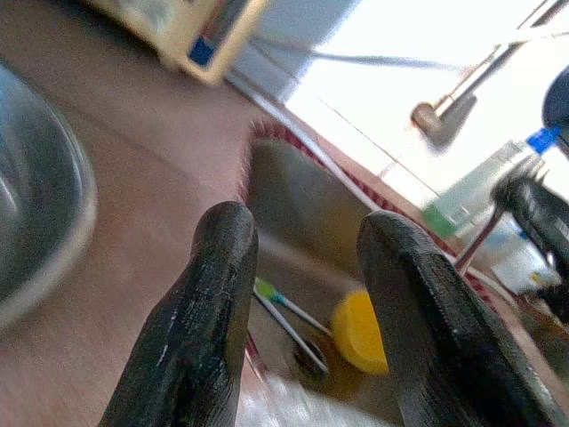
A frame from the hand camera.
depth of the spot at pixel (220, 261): 7.1cm.
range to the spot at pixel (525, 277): 59.8cm.
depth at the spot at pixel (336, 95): 47.4cm.
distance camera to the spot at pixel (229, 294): 6.6cm.
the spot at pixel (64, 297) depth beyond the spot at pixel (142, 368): 7.3cm.
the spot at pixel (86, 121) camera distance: 20.0cm.
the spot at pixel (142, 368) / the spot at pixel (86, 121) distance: 18.7cm.
